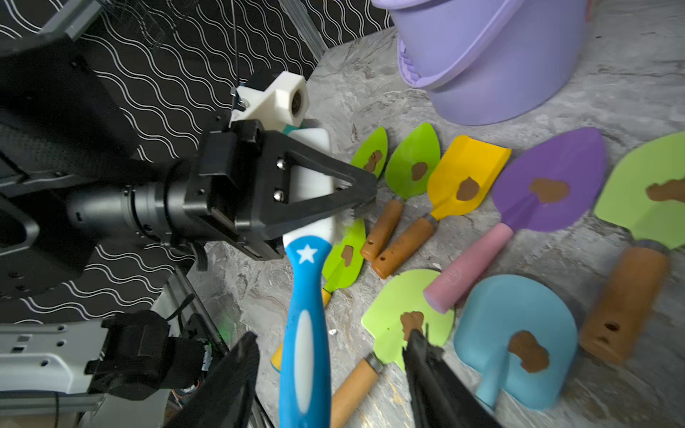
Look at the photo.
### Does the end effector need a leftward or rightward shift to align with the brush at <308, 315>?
left

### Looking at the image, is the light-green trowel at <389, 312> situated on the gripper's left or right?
For the light-green trowel at <389, 312>, it's right.

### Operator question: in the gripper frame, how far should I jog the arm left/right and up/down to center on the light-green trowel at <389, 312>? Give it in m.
Go 0.062 metres right and 0.123 metres down.

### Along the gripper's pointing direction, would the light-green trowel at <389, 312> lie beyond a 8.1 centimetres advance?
Yes

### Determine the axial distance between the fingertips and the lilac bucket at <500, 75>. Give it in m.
Looks like 0.206 metres.

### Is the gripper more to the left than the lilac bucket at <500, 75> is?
Yes

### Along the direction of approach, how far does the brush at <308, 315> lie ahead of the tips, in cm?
The brush at <308, 315> is 1.8 centimetres ahead.

